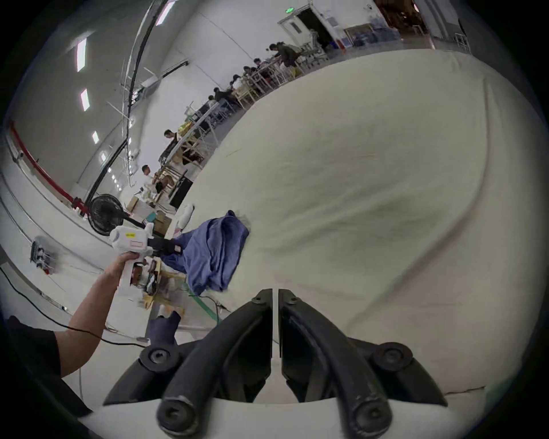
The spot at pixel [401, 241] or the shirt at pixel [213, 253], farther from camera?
Probably the shirt at pixel [213, 253].
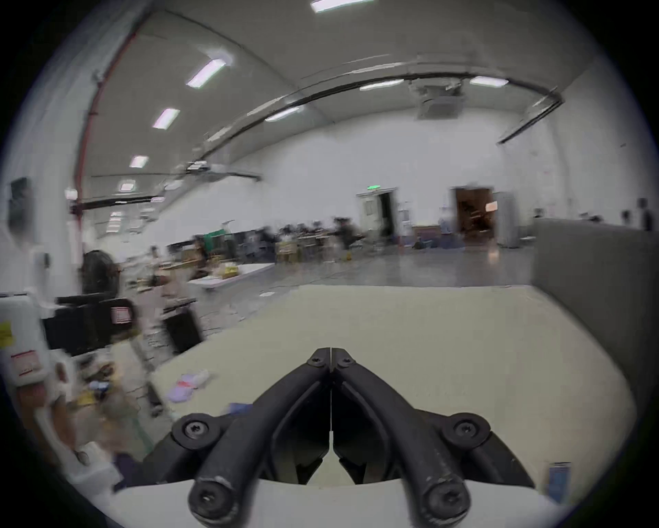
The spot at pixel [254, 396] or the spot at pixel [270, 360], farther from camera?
Probably the spot at pixel [270, 360].
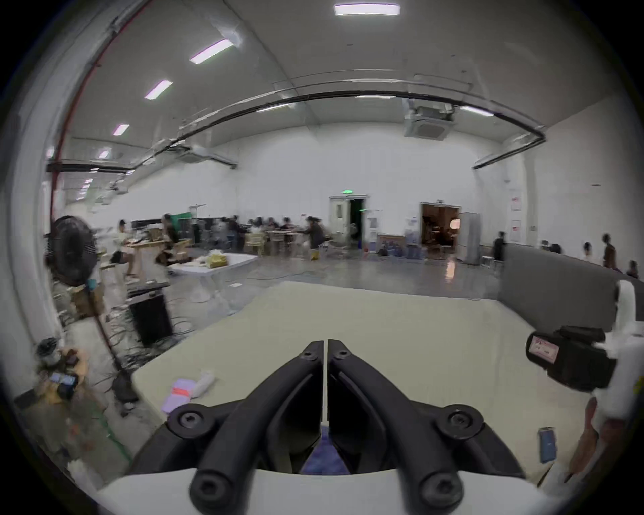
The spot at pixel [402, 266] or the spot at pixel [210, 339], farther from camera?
Probably the spot at pixel [402, 266].
